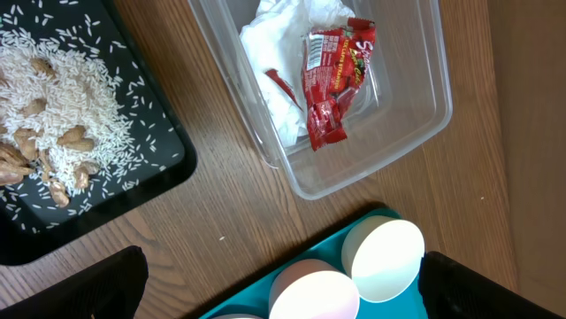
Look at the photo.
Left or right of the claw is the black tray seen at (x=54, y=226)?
left
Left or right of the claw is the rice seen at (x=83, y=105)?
left
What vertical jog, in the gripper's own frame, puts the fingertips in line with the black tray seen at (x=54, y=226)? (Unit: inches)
4.2 inches down
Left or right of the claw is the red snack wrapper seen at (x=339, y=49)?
right
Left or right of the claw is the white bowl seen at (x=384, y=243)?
right
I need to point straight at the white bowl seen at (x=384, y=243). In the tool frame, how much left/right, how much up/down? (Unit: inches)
5.1 inches right, 7.3 inches down
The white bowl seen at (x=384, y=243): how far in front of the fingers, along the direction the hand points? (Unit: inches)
8.5 inches
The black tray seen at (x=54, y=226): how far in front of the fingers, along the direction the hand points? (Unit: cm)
14.8 centimeters
